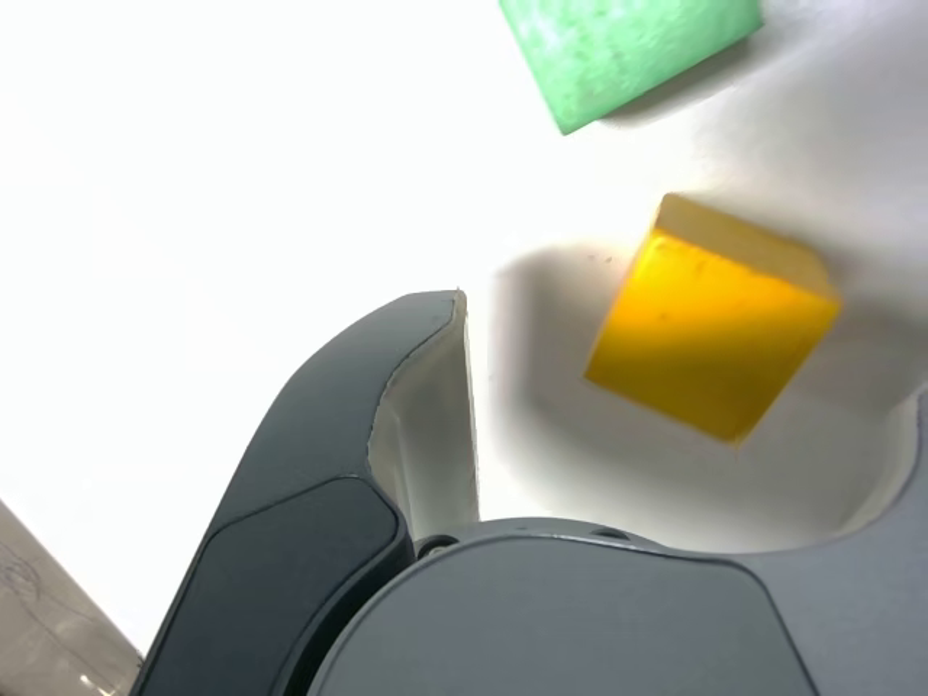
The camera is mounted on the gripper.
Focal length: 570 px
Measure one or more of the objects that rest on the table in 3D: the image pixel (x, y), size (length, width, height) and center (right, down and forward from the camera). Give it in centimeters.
1. yellow block: [715, 312]; [4.1, 4.0, 4.0]; [5.9, -1.0, 14.0] cm

